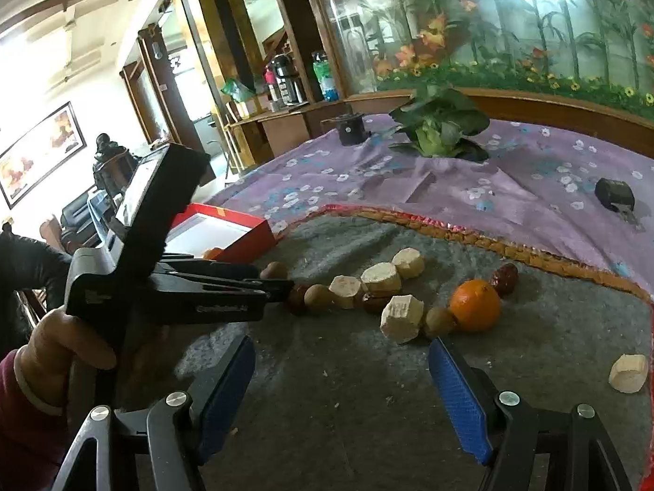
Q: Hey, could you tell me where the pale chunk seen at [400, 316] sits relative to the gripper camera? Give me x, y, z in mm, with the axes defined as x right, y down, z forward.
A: 39, 31, 174
